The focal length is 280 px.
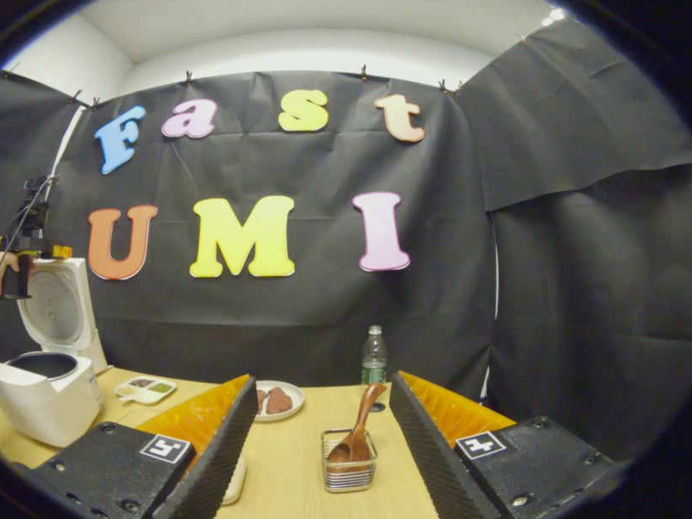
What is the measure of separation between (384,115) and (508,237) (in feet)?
2.480

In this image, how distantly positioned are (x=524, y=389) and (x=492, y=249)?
60.6 cm

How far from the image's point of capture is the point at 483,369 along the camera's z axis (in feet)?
2.955

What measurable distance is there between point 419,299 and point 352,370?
0.356 metres

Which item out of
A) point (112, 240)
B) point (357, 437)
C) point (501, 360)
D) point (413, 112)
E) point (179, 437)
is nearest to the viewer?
point (179, 437)

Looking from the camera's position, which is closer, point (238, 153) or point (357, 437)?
point (357, 437)

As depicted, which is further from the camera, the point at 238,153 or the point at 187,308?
the point at 238,153

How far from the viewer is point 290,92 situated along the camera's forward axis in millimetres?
960

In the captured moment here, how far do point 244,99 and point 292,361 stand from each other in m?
1.177

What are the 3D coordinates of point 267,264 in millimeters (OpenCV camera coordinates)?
(-254, 18, 861)

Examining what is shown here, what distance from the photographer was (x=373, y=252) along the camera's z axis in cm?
90.4

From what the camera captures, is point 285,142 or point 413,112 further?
point 413,112

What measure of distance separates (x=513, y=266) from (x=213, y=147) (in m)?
1.211

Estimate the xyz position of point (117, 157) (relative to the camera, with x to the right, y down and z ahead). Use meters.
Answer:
(-0.870, -0.476, 0.706)

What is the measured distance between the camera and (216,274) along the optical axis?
0.828 metres

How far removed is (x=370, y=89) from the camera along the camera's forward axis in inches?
41.35

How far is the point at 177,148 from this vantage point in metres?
0.811

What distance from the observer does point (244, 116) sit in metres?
0.903

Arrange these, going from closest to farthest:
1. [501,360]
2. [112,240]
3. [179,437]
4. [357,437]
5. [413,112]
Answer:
[179,437] → [357,437] → [112,240] → [501,360] → [413,112]

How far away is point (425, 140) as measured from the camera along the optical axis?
101.3 cm

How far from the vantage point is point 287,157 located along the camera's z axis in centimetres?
92.5

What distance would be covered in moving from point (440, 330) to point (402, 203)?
0.525 metres

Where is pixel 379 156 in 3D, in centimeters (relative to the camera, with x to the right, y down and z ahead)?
(13.8, -44.8, 97.6)
